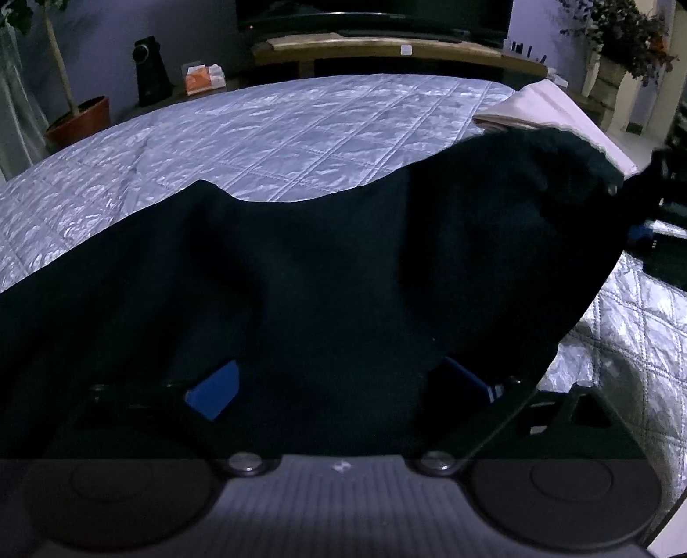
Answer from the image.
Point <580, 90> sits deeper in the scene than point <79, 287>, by 116.1 cm.
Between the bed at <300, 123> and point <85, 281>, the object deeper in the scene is the bed at <300, 123>.
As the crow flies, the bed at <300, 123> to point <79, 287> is 25.9 cm.
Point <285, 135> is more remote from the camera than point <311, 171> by 4.7 cm.
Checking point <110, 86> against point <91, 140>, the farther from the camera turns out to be point <110, 86>.
